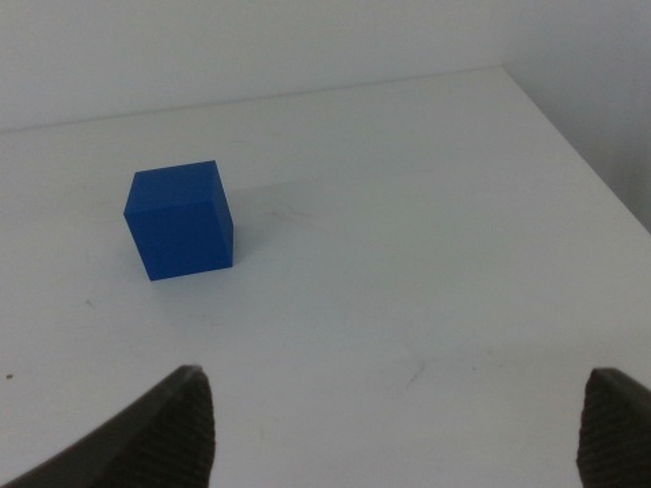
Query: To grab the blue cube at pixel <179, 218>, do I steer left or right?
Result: left
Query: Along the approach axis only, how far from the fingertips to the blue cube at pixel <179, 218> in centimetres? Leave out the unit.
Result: 24.3
